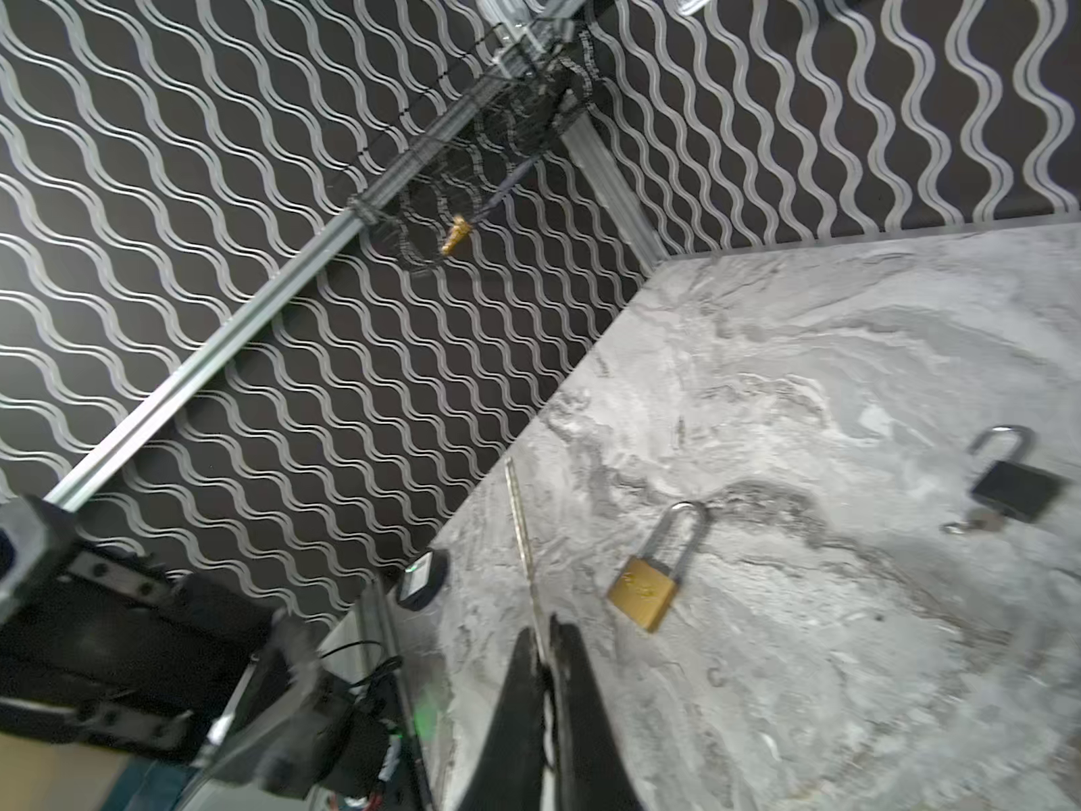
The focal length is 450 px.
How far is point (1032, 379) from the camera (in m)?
0.323
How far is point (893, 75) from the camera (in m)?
0.436
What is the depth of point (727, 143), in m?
0.616
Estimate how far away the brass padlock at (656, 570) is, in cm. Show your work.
Actual span ≈ 12.0 cm
Opposite edges: (628, 616), (699, 503)
Apparent span = √((699 − 628)² + (616 − 503)²) = 133 px
Distance = focal length × actual span ÷ apparent span = 450 × 12.0 ÷ 133 = 40.6 cm
